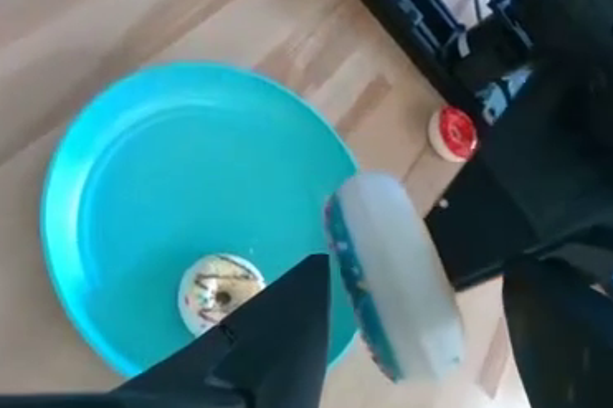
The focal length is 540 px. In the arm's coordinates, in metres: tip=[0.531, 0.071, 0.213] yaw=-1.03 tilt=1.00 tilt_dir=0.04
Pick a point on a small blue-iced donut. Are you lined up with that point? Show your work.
Small blue-iced donut: at (389, 303)
Where the gripper would land, going straight down: (135, 391)
Offset right in the picture: about -0.007 m (as if seen from straight overhead; perspective puts the point's pixel right of the landing spot)
Offset up in the picture: about -0.003 m
Picture right, in the arm's axes = (cos(yaw), sin(yaw)) = (cos(-1.03), sin(-1.03)) = (0.515, -0.857)
Picture up, in the arm's axes = (-sin(yaw), cos(yaw)) = (0.857, 0.515)
Move = offset right * picture right + offset up * picture up = -0.007 * (0.515, -0.857) + (-0.003) * (0.857, 0.515) = (-0.006, 0.004) m
Target = tip + move = (0.531, 0.071) + (-0.006, 0.004) = (0.525, 0.075) m
Length of the move = sqrt((-0.006)^2 + 0.004^2) = 0.007 m
Lined up (within 0.02 m)? 0.007 < 0.02, so yes
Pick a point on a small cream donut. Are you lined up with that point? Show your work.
Small cream donut: at (218, 291)
Where the gripper would land, going straight down: (135, 391)
Offset right in the picture: about 0.027 m
Offset up in the picture: about 0.050 m
Picture right, in the arm's axes = (cos(yaw), sin(yaw)) = (cos(-1.03), sin(-1.03)) = (0.515, -0.857)
Picture up, in the arm's axes = (-sin(yaw), cos(yaw)) = (0.857, 0.515)
Move = offset right * picture right + offset up * picture up = 0.027 * (0.515, -0.857) + 0.050 * (0.857, 0.515) = (0.057, 0.003) m
Target = tip + move = (0.531, 0.071) + (0.057, 0.003) = (0.588, 0.074) m
Length of the move = sqrt(0.057^2 + 0.003^2) = 0.057 m
Lined up (within 0.02 m)? 0.057 >= 0.02, so no
